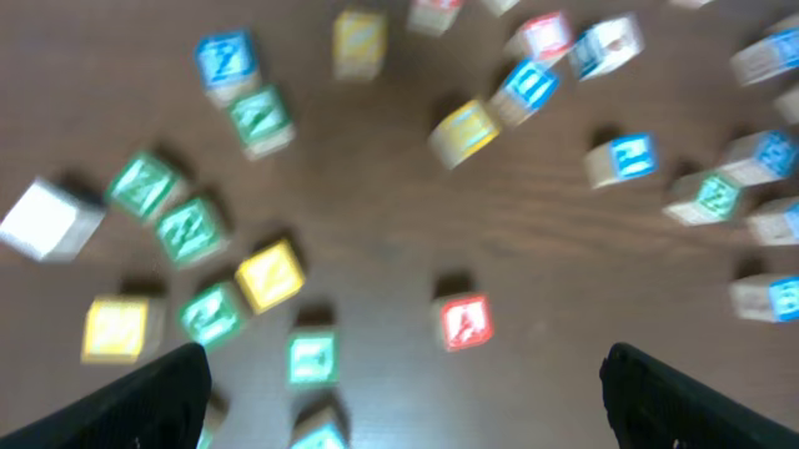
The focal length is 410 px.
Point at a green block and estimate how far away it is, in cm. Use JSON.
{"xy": [142, 186], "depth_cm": 24.1}
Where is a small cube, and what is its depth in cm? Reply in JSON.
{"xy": [122, 332], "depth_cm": 23.2}
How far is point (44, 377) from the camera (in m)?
0.250
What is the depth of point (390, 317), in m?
0.287
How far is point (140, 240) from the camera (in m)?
0.266
